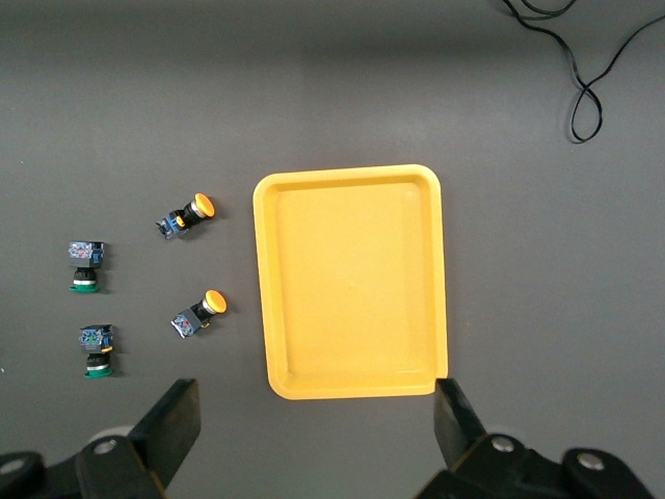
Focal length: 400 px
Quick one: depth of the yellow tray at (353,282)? 60.4 cm
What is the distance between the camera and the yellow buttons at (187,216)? 58.5 cm
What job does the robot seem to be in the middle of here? It looks set to sort or pick up the small parts, perhaps into the tray.
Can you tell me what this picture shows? A yellow rectangular tray sits on a grey surface beside four small electronic parts, two with orange-yellow caps and two with green ones, with black gripper parts at the bottom and a black cable at the top right.
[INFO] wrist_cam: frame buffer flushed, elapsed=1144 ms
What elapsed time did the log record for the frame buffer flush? 1144 ms
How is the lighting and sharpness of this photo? Soft, even light and fairly sharp
